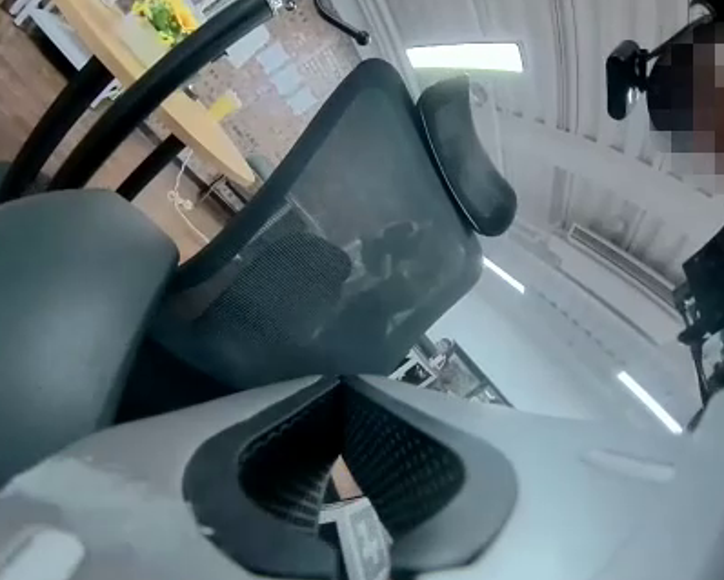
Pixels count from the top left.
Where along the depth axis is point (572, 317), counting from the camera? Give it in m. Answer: It's 3.154 m away.
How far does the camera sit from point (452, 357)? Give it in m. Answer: That's 4.059 m.
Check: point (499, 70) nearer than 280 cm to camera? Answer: Yes.
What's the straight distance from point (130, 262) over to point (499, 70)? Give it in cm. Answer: Somewhere around 199.7 cm.
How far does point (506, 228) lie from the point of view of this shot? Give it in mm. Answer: About 549 mm from the camera.
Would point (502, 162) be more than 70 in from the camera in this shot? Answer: Yes.
